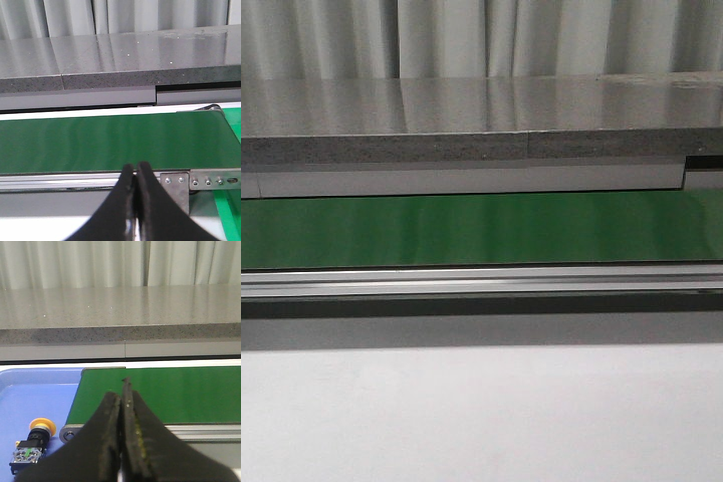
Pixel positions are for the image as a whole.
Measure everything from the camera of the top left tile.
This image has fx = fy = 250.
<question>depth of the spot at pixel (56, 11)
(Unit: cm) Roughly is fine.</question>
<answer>113 cm</answer>
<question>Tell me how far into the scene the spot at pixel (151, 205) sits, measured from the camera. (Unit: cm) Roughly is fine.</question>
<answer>8 cm</answer>
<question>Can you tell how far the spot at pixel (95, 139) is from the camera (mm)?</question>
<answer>366 mm</answer>
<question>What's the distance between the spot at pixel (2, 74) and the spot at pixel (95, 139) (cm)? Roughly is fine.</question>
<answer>39 cm</answer>
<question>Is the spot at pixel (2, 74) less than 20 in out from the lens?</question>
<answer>Nope</answer>
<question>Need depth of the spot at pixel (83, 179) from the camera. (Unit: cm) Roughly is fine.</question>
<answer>30 cm</answer>
